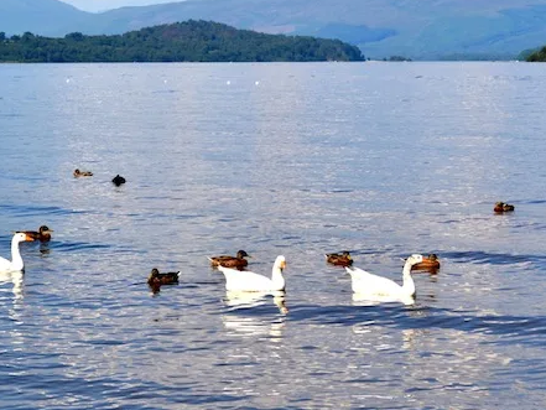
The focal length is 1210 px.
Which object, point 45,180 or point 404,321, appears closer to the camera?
point 404,321

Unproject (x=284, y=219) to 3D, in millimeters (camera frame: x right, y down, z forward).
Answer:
(449, 597, 48756)

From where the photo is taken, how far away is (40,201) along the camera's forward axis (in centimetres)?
5525

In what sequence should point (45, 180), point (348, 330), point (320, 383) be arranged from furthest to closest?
point (45, 180) > point (348, 330) > point (320, 383)

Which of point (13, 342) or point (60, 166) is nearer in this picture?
point (13, 342)

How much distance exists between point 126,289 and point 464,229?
15.5 meters

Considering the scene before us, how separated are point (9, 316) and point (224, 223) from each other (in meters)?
16.7

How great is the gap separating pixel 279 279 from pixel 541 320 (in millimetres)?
7800

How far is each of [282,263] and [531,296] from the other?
7050 mm

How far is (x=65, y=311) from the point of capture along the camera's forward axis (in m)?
32.6

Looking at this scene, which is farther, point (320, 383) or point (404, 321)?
point (404, 321)

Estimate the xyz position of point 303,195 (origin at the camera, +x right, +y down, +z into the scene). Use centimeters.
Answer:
(144, -46, 5633)

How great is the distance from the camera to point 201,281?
121 ft

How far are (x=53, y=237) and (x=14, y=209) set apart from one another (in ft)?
27.2

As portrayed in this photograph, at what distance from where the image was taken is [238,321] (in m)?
31.4

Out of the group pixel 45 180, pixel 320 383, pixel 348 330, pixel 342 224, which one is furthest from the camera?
pixel 45 180

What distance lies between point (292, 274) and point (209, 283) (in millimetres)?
2695

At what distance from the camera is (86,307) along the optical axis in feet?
108

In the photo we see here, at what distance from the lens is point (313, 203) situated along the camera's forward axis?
175ft

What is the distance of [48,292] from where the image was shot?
35260mm

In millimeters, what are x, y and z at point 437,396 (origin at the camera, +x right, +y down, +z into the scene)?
(3332, 3884, 24452)

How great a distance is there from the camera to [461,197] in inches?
2151

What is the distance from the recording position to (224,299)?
34.2 metres
